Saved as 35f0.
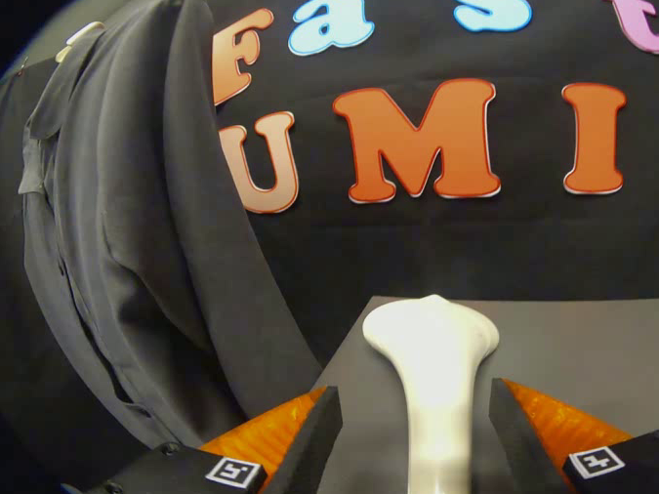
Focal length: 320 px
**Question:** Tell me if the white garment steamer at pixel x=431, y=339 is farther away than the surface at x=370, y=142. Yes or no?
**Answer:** no

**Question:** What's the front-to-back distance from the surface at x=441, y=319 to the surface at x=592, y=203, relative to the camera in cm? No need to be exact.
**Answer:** 35

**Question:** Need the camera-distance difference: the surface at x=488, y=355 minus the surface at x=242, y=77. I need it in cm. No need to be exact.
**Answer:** -56

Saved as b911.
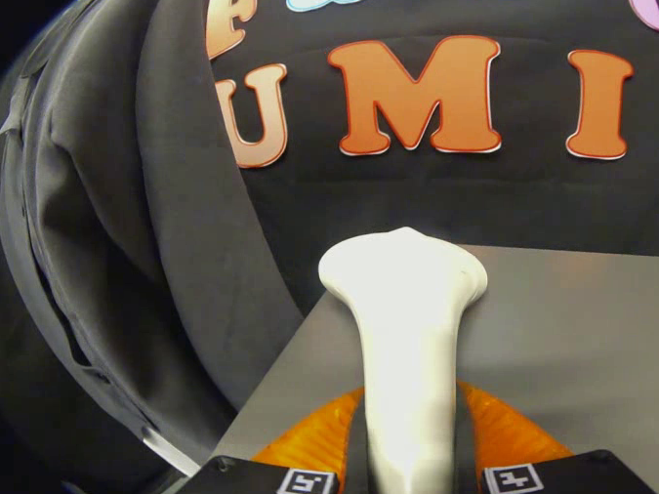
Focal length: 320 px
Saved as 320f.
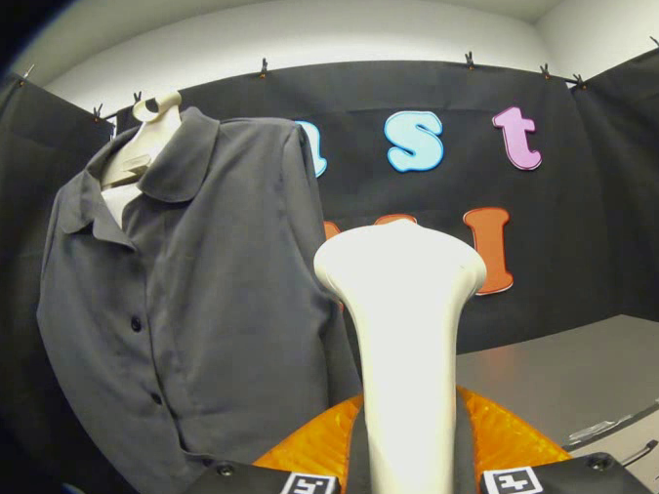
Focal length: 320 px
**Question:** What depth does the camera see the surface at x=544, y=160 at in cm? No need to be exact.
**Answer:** 101

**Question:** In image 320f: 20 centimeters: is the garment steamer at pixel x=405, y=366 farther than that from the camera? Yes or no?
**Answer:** no

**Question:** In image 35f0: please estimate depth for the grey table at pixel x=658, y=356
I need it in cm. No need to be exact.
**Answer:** 15

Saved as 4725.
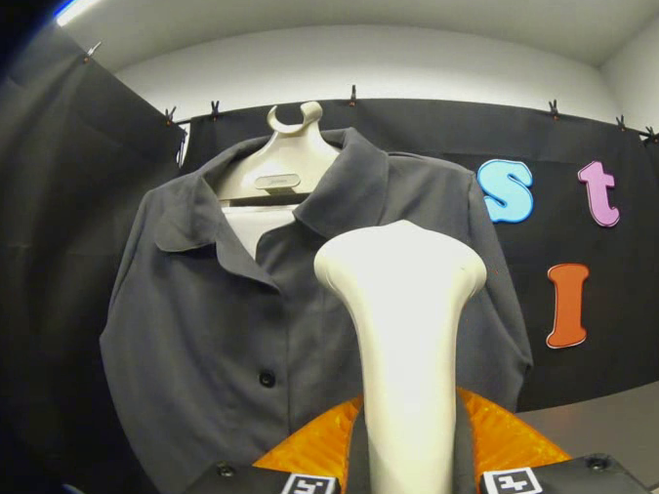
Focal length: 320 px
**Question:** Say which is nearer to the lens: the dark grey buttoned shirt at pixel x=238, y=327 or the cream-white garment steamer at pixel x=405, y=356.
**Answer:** cream-white garment steamer

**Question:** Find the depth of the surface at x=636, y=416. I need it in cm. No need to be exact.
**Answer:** 25

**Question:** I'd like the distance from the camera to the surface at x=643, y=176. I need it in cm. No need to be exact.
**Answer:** 88

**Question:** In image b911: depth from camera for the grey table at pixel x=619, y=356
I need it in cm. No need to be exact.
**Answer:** 13

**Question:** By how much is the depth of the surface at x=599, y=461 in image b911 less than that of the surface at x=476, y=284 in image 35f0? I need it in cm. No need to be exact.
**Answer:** 76

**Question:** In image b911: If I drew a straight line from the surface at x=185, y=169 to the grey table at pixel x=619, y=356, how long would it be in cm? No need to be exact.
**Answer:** 29

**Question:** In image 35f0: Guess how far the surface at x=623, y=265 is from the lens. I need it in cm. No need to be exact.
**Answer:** 62

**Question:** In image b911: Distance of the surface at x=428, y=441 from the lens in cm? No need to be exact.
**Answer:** 9

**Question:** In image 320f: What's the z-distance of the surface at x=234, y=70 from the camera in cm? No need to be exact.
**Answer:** 123

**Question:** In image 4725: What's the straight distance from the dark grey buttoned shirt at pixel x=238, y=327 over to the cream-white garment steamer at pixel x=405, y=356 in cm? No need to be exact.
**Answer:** 21

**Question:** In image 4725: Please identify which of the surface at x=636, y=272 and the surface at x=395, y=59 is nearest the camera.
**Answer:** surface at x=636, y=272

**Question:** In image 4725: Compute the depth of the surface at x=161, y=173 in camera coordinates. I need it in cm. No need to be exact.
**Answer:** 115

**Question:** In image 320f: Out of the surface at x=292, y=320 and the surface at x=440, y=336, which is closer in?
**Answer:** surface at x=440, y=336

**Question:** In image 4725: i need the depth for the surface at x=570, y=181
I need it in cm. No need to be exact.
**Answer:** 94

